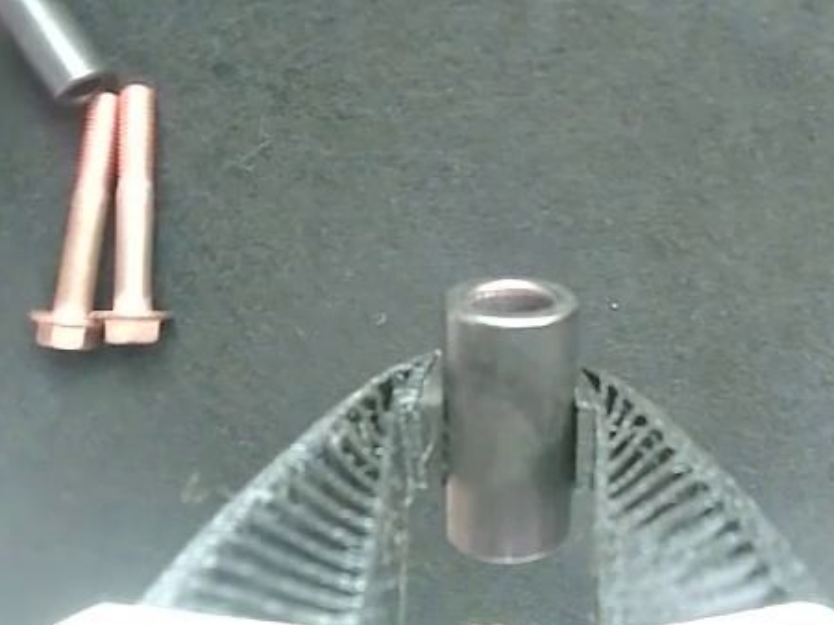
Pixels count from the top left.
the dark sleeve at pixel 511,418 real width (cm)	2
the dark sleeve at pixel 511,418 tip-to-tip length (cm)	4
